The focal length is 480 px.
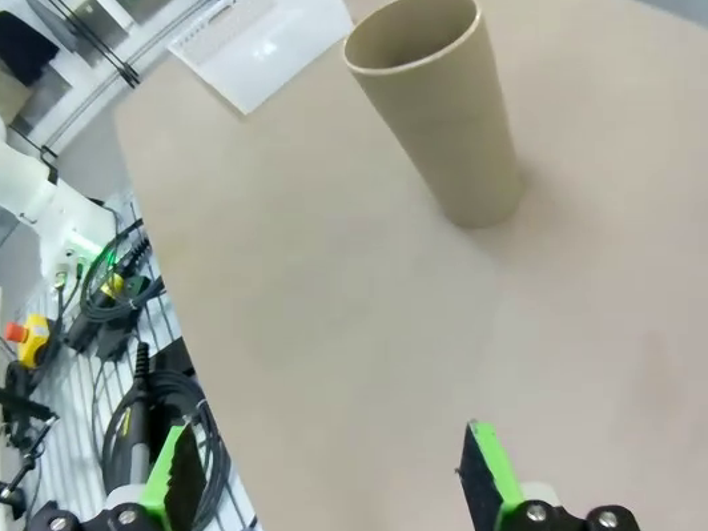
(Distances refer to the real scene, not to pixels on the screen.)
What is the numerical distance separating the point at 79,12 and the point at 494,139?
157.31 inches

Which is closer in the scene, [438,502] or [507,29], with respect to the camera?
[438,502]

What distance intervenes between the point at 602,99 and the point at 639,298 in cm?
19.3

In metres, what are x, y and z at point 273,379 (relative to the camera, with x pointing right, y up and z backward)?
(-0.063, -0.090, -0.368)

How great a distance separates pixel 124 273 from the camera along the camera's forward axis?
30.58 inches

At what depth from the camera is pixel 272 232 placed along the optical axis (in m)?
0.458

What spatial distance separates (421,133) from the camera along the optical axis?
0.919 feet

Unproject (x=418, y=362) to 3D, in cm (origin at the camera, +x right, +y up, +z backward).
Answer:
(4.4, -6.6, -32.4)

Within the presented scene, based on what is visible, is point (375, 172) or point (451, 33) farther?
point (375, 172)

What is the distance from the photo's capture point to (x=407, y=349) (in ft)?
1.092

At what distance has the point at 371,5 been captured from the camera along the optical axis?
0.624m

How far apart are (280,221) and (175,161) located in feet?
0.864

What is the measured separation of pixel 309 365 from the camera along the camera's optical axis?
14.19 inches

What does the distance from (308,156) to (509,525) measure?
17.71 inches

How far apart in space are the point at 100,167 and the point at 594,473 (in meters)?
3.446

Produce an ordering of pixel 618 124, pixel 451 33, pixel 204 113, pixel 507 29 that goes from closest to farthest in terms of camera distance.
pixel 451 33
pixel 618 124
pixel 507 29
pixel 204 113

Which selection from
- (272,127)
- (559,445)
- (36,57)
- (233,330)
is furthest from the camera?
(36,57)

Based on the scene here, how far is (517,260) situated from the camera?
0.331 meters

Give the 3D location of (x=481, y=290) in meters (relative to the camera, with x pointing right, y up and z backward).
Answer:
(0.089, -0.017, -0.332)

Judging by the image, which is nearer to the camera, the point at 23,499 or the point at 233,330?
the point at 233,330

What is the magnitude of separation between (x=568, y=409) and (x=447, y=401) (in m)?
0.079

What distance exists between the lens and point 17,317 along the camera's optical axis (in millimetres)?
952

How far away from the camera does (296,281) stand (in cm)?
41.1
